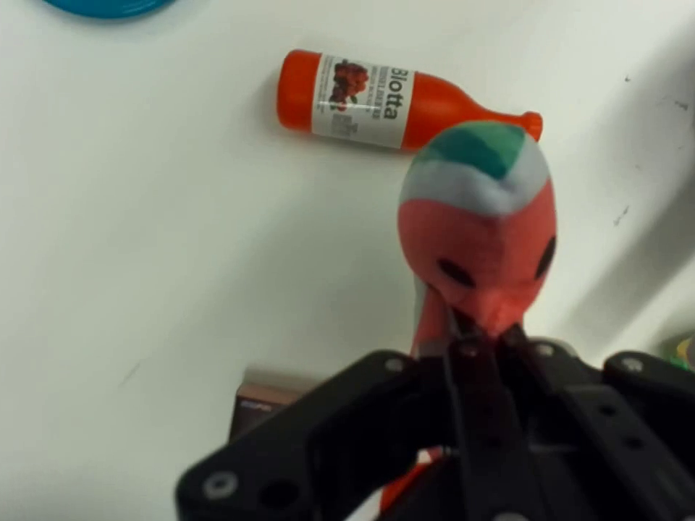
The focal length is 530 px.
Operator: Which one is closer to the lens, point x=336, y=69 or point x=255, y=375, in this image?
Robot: Point x=336, y=69
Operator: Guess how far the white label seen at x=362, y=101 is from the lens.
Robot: Approximately 21.2 cm
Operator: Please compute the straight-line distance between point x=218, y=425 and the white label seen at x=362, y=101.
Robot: Approximately 16.2 cm
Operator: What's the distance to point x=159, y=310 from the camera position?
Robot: Approximately 25.0 cm
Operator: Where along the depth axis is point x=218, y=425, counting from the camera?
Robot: Approximately 25.4 cm
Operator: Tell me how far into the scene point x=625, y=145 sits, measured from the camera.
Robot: Approximately 24.2 cm
